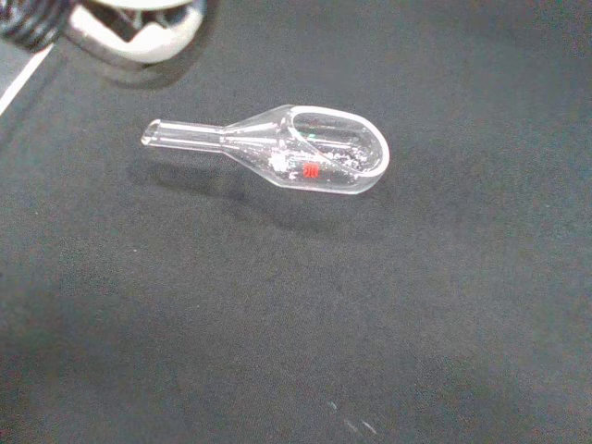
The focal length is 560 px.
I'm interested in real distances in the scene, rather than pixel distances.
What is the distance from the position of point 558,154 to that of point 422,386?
0.138 metres

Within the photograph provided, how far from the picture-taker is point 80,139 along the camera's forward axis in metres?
0.256

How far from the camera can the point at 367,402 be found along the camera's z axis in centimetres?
20.5

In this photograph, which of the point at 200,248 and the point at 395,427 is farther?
the point at 200,248

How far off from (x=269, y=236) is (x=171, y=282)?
4.4 centimetres

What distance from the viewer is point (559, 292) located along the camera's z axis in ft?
0.771

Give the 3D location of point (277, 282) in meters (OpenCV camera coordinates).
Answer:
(-0.008, 0.024, 0.227)

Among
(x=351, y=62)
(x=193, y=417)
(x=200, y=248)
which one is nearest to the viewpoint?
(x=193, y=417)

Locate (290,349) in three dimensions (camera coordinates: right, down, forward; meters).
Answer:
(-0.003, 0.048, 0.213)

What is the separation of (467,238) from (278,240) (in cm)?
8.2

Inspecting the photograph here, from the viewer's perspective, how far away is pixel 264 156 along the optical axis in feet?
0.792

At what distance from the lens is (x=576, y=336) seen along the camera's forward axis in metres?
0.225

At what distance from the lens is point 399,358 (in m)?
0.215

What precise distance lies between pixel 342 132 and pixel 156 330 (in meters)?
0.113

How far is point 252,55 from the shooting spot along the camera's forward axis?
0.293m

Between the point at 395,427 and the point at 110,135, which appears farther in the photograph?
the point at 110,135

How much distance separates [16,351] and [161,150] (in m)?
0.102

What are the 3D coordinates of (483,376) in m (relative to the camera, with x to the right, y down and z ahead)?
(0.069, 0.058, 0.214)

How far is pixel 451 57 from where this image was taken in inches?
11.95

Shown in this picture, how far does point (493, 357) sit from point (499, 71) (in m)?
0.159

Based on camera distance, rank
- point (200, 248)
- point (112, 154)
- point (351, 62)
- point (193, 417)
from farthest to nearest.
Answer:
1. point (351, 62)
2. point (112, 154)
3. point (200, 248)
4. point (193, 417)

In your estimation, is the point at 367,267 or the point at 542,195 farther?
the point at 542,195

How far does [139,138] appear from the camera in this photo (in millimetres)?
260
